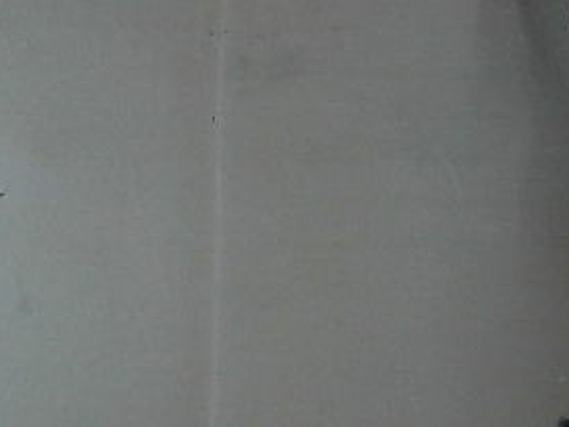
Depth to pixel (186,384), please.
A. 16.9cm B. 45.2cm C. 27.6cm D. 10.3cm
B
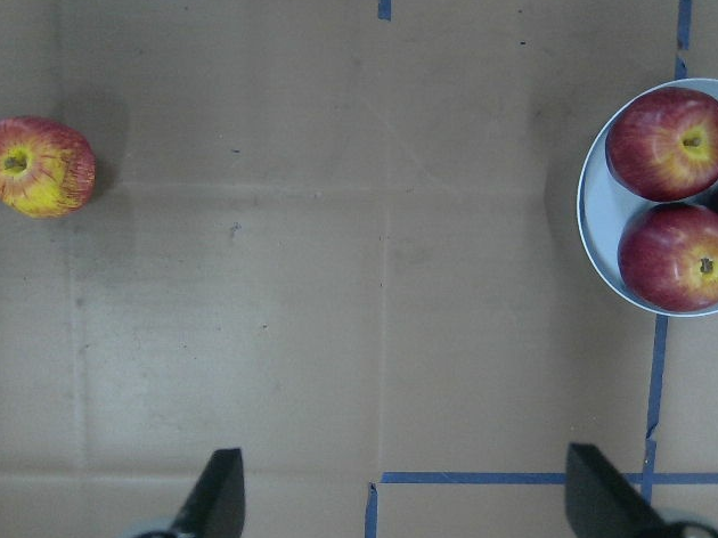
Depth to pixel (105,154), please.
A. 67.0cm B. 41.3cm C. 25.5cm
B
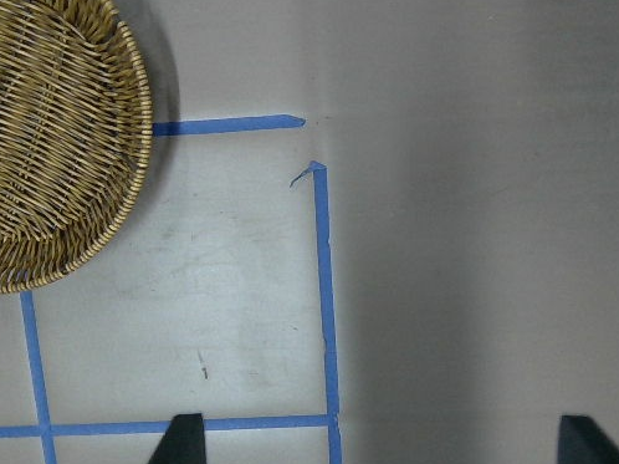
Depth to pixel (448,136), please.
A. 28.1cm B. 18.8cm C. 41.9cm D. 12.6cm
C
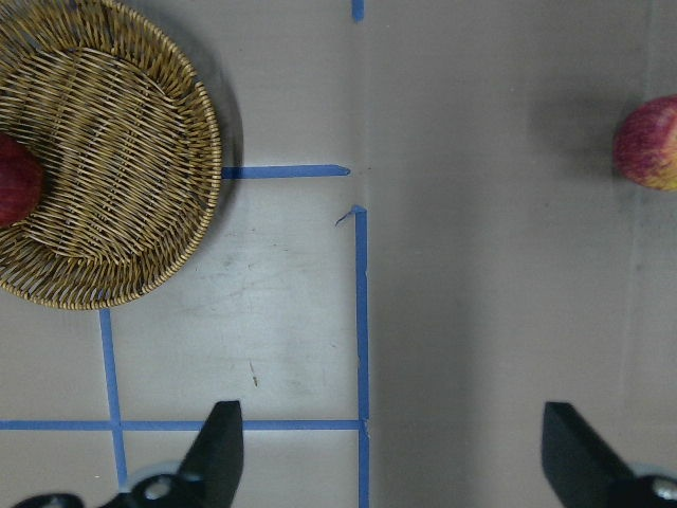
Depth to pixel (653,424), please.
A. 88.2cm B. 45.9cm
B
